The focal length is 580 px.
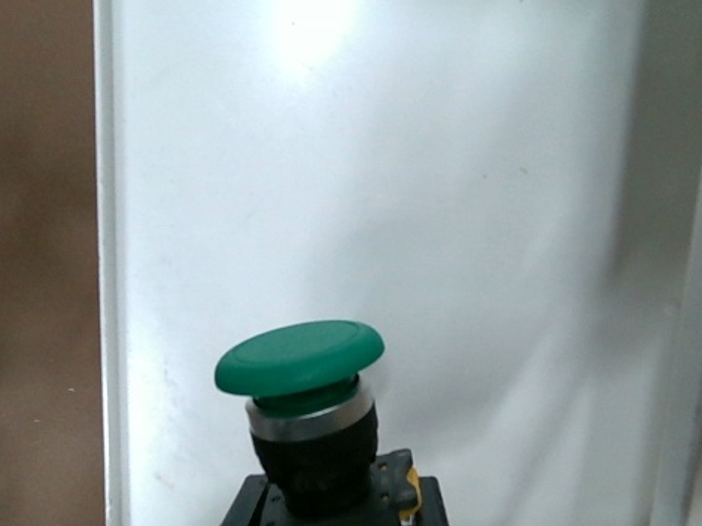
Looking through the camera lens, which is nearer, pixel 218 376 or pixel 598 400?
pixel 218 376

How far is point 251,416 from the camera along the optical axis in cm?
13.1

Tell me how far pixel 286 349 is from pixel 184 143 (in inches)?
3.34

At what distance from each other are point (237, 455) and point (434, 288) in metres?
0.090

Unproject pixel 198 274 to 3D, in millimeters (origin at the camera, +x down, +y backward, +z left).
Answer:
(4, -192, 50)

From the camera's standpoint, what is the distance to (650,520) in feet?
0.607

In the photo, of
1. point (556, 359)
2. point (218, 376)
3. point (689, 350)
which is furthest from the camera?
point (556, 359)

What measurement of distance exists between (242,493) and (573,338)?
0.116 meters

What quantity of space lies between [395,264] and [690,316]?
0.092m

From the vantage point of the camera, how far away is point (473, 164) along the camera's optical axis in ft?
0.605

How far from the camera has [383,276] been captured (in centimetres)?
19.0

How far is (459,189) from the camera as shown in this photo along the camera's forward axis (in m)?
0.185

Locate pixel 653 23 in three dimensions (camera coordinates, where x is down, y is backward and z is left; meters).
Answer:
(-0.074, -0.176, -0.093)

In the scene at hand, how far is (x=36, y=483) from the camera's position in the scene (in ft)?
0.978

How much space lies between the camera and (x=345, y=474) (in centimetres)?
13.0

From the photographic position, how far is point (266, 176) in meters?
0.187

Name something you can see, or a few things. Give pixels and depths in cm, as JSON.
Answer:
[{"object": "button", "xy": [303, 412], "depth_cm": 12.6}]

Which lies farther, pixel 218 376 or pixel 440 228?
pixel 440 228
